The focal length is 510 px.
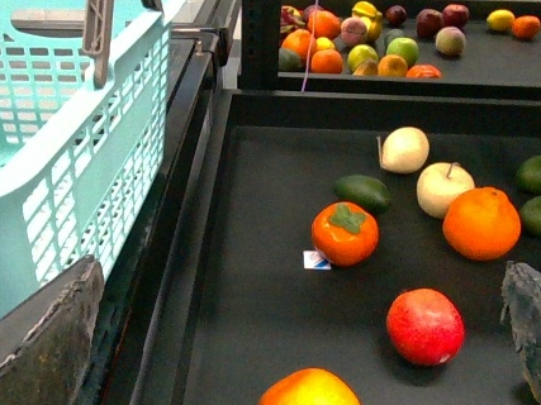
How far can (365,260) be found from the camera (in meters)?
0.70

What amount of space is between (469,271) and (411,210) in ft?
0.46

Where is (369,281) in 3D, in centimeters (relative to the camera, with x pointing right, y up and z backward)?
(12.9, -10.2, -67.1)

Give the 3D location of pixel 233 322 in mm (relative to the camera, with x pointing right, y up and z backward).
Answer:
(-44, -140, -605)

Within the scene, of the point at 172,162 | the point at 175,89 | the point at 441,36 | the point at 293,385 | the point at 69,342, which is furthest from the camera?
the point at 441,36

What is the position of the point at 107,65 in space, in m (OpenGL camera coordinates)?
(-0.097, 0.081, -0.291)

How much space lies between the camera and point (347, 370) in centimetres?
55.6

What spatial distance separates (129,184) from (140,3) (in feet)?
0.57

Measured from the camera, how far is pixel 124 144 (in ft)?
1.27

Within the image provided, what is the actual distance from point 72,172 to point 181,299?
0.874 ft

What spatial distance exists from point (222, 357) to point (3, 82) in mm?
377

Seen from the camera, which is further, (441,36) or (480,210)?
(441,36)

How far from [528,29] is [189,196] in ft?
4.63

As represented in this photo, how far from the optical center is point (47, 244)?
10.89 inches

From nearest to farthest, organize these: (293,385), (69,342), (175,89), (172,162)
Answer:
1. (69,342)
2. (293,385)
3. (172,162)
4. (175,89)

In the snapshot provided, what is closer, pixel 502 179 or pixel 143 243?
pixel 143 243

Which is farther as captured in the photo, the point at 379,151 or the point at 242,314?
the point at 379,151

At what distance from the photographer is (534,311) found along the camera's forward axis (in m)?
0.09

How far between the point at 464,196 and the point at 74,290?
688 millimetres

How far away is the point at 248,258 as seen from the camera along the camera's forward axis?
2.290ft

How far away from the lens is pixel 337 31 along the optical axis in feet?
4.83

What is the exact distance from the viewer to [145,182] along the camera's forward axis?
47.5 cm

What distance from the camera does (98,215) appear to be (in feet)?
1.18
